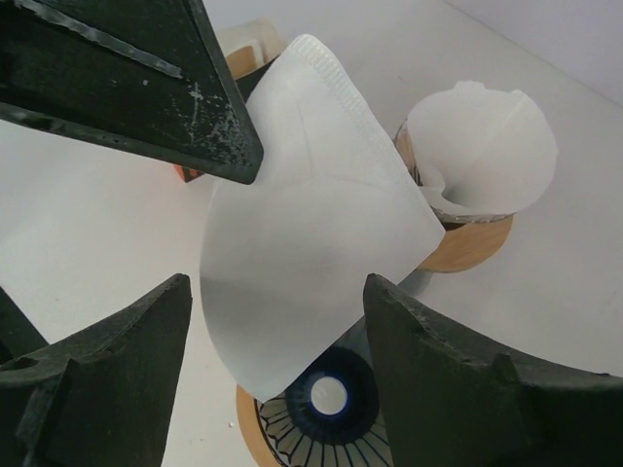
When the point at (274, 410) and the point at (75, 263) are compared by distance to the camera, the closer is the point at (274, 410).
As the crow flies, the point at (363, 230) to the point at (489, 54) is 56.1 centimetres.
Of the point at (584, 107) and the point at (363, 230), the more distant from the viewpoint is the point at (584, 107).
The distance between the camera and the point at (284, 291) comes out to 16.5 centimetres.
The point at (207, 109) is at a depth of 11.7 centimetres.
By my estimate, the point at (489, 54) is 61.2 centimetres from the camera.
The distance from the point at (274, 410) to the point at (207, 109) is 18.5 centimetres.
